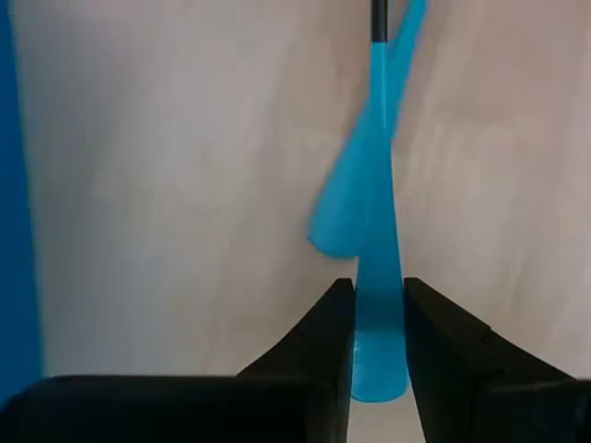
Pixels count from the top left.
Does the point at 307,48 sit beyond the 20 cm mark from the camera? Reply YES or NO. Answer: NO
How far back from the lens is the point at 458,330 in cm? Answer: 7.1 cm
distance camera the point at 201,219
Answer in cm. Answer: 13.0 cm
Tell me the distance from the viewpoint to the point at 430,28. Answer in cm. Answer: 12.9 cm
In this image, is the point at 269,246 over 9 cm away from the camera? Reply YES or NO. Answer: YES
